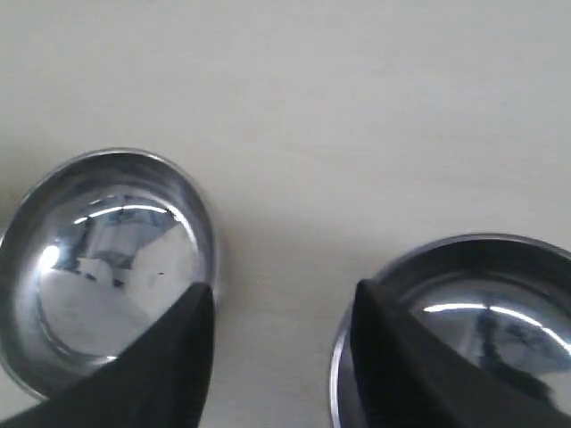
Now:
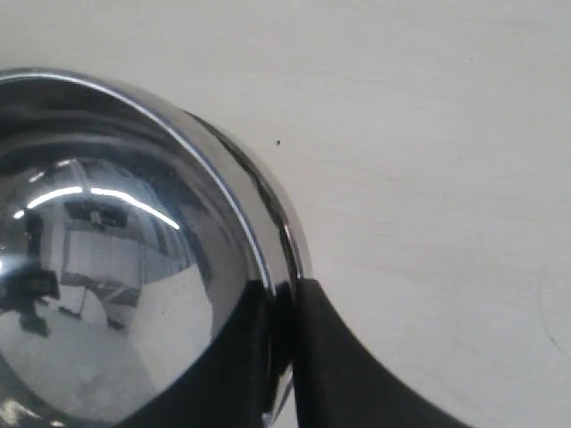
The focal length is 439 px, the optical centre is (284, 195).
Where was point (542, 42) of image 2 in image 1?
[365, 159]
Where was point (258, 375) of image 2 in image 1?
on the gripper
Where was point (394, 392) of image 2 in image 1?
on the gripper
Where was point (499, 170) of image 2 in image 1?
[345, 239]
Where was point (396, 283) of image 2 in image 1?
[284, 322]
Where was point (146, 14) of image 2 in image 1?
[121, 145]
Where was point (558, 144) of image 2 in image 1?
[379, 221]
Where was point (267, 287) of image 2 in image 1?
on the gripper
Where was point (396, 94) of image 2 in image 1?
[281, 192]
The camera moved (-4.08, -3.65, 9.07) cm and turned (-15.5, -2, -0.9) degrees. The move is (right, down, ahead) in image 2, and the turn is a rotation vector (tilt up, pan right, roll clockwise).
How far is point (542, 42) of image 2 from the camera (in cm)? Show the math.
Same point in image 1: (365, 159)
Lens distortion: small
Without the rotation = (365, 159) rotated by (15.5, 2, 0.9) degrees = (388, 34)
Shift in x = 388 - 542 = -154 px
Pixels from centre = 388 - 284 = 104 px
Depth = (focal length · move right - pixels from centre · move ahead) / shift = (439 · (-4.08) - 104 · 9.07) / (-154) = (-1791.12 - 943.28) / (-154) = -2734.4 / (-154) = 17.8 cm
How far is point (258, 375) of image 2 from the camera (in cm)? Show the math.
Same point in image 1: it moves with the camera, so can't triangulate
Depth ≈ 7.3 cm
